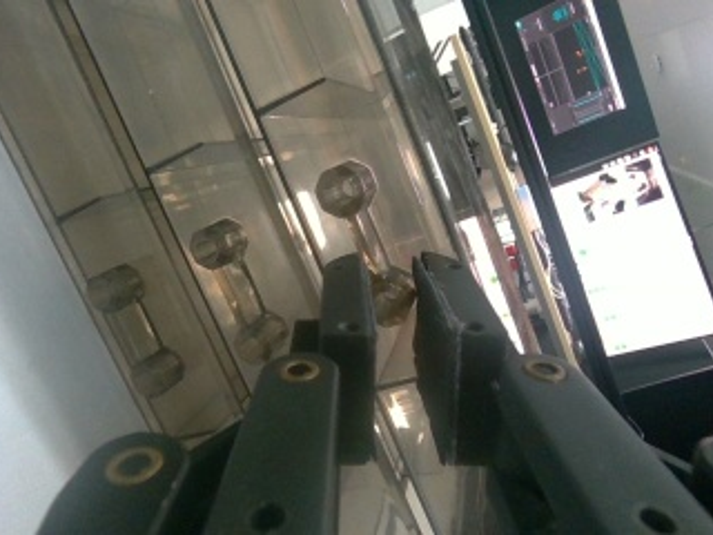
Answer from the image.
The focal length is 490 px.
Can you estimate how far point (x=569, y=125) is from point (x=279, y=239)? Answer in metres. Answer: 1.68 m.
Can you estimate how far point (x=359, y=384) is from point (x=36, y=154)? Answer in metres. Answer: 0.11 m.
Can you estimate how far point (x=658, y=30) is from point (x=600, y=275)? Answer in metres. Answer: 1.48 m.
Need depth of point (x=658, y=30) from the camera. Answer in metres. Answer: 2.32 m.
What distance separates point (x=600, y=275) from the camera? Answer in metres. Answer: 1.65 m.
Give me the depth of point (x=569, y=125). Answer in metres. Answer: 1.56 m.
